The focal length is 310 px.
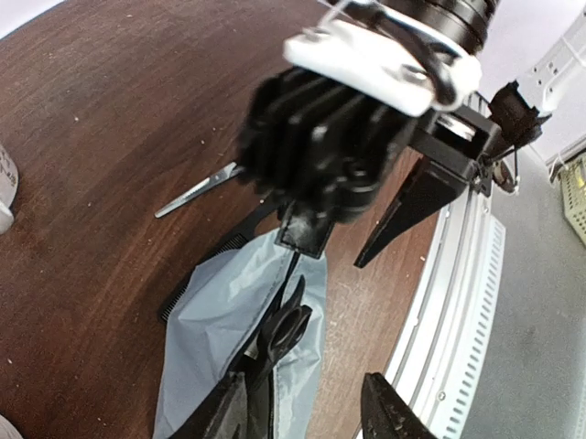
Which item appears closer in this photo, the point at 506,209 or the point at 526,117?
the point at 526,117

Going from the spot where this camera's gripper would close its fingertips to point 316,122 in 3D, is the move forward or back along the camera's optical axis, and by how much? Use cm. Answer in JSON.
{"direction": "back", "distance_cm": 3.8}

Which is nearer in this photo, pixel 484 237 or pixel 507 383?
pixel 507 383

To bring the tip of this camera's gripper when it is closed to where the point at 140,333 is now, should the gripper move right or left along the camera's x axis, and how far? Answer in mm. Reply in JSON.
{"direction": "left", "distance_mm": 129}

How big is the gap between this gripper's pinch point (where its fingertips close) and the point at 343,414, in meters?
0.187

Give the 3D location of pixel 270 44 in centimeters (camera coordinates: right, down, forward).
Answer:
(-4.6, -27.5, 40.3)

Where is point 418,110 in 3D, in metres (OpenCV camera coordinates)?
(0.025, -0.025, 0.059)

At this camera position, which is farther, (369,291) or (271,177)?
(369,291)

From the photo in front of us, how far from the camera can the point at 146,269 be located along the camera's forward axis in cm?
23.5

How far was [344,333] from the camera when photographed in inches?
10.60

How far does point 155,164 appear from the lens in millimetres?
273

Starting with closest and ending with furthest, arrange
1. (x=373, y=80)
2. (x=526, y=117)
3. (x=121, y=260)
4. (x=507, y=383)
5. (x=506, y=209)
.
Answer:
(x=373, y=80) < (x=121, y=260) < (x=507, y=383) < (x=526, y=117) < (x=506, y=209)

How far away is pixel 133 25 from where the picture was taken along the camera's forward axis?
34.1 centimetres

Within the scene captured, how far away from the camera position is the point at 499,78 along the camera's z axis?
0.525 m

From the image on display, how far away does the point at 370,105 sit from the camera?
6.0 centimetres

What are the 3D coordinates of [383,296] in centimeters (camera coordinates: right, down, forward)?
(8.2, 6.9, 29.7)

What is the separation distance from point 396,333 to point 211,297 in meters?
0.202

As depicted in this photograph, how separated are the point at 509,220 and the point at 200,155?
0.459 m

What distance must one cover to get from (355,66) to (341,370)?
0.254 metres

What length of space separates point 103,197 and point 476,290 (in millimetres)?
427

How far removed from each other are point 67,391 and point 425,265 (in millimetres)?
373

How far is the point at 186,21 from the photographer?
14.71 inches

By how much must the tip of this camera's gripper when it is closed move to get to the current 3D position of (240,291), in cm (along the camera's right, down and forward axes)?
(-3.4, -1.9, 6.9)

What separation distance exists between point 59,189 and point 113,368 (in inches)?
6.77

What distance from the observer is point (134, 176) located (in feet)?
0.858

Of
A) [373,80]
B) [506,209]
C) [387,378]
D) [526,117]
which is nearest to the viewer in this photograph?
[373,80]

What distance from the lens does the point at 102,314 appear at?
20.8cm
